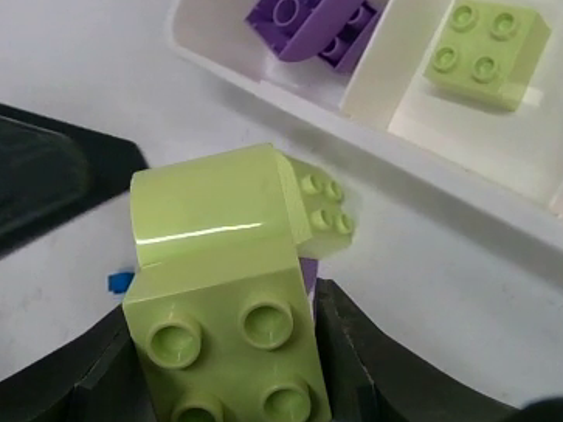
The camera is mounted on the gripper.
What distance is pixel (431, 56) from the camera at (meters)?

0.228

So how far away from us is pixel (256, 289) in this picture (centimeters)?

10.7

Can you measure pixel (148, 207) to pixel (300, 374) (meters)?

0.046

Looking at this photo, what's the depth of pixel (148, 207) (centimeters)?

12.6

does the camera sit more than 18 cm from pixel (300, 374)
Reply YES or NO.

NO

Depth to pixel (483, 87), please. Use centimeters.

21.7

